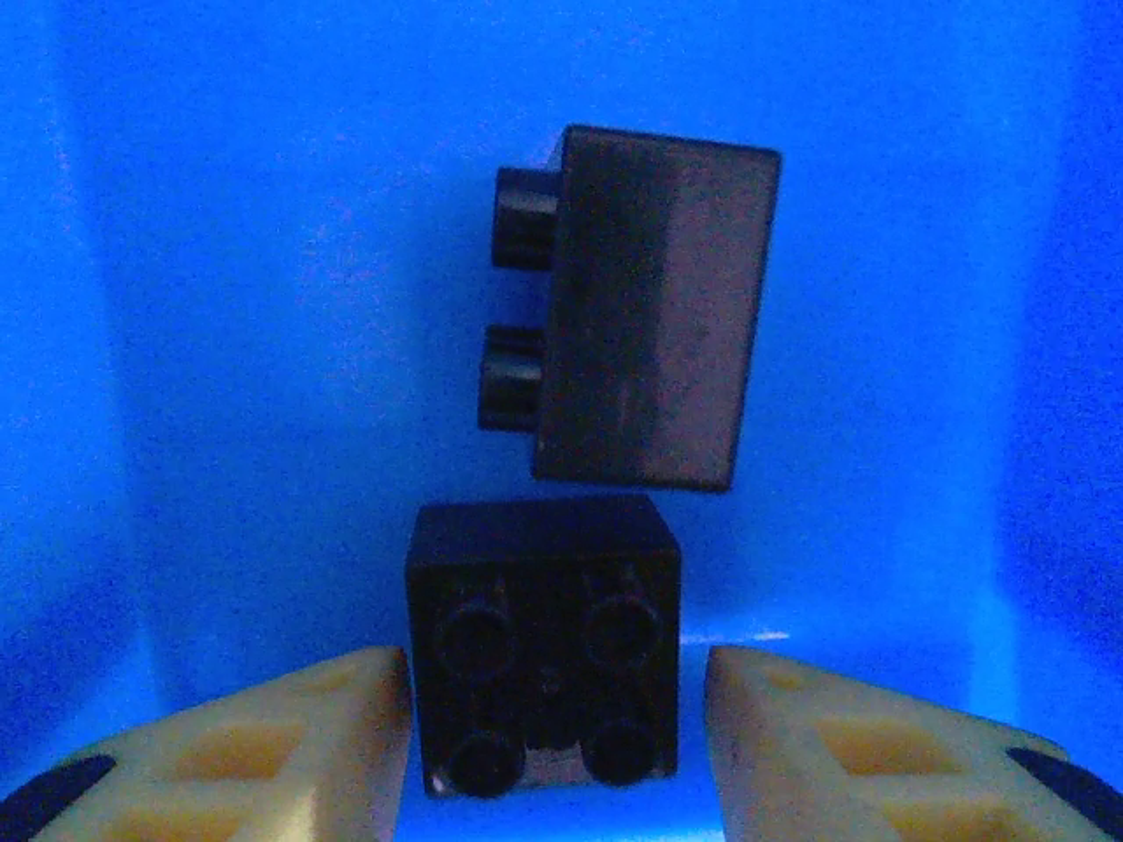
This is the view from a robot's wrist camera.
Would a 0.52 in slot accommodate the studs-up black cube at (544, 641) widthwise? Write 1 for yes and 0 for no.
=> 0
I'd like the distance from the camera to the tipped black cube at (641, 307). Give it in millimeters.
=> 64 mm
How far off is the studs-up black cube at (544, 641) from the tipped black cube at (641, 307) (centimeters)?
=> 4.0 cm
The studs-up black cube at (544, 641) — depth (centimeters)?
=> 8.0 cm
